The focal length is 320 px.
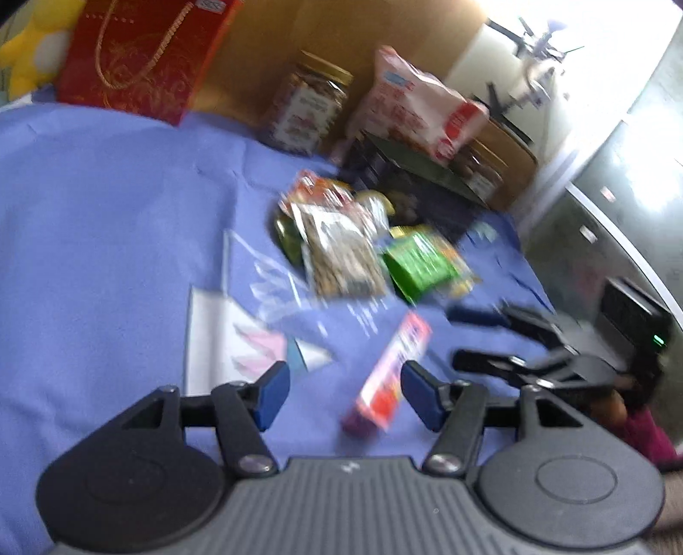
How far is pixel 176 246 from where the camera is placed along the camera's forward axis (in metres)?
0.21

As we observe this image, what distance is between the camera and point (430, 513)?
0.04m

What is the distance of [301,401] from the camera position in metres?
0.18

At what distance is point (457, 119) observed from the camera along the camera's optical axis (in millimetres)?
512

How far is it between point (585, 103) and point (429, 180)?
0.66 m

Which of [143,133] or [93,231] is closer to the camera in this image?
[93,231]

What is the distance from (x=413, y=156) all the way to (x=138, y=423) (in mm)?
478

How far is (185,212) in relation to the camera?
0.24 metres

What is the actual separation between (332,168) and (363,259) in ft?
0.85

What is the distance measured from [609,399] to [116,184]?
43.7 centimetres

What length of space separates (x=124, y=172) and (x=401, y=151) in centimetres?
36.3

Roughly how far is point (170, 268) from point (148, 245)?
0.087 feet

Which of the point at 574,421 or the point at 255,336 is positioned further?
the point at 255,336

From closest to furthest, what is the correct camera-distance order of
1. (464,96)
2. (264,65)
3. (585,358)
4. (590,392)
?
(590,392) < (585,358) < (264,65) < (464,96)

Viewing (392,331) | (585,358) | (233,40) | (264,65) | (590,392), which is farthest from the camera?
(264,65)

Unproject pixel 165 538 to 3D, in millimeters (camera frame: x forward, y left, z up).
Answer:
(34, 30, -43)

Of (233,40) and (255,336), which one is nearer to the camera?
(255,336)

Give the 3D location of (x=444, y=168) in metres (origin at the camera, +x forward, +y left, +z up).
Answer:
(0.517, -0.178, 0.192)

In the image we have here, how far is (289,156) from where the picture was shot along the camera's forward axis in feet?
1.45

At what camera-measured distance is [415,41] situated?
1.437 ft

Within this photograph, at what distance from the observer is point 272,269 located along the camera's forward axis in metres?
0.24

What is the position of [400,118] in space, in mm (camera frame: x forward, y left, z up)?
(479, -96, 266)

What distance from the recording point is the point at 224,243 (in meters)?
0.23
